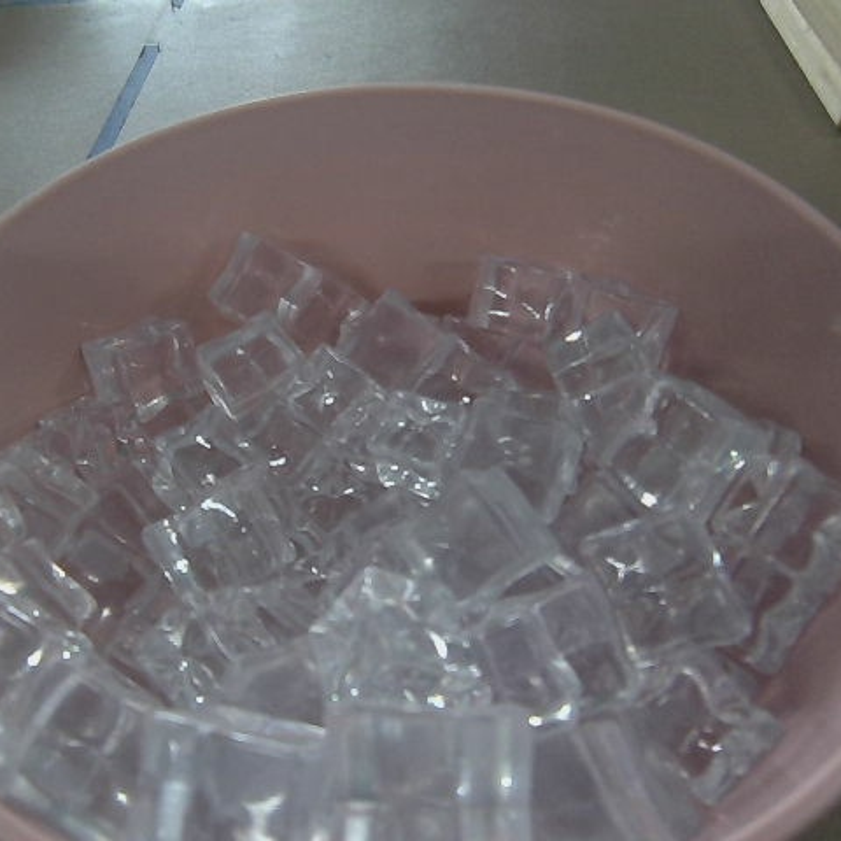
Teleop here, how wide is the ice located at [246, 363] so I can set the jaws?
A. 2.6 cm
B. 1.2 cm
A. 2.6 cm
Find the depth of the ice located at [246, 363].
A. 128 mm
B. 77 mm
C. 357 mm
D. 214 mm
D. 214 mm
